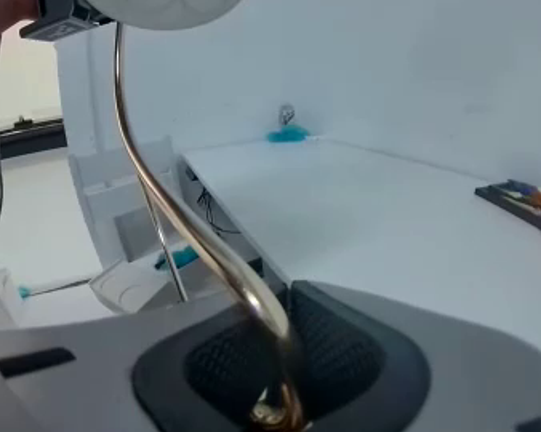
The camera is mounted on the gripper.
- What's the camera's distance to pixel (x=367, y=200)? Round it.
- 18 in
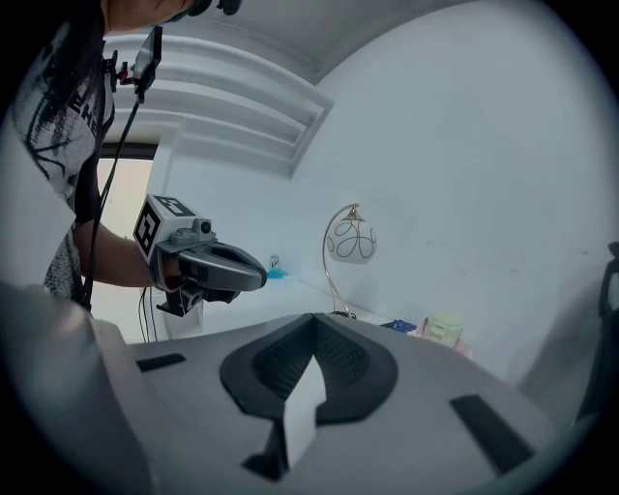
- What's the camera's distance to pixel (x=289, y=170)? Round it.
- 46 in
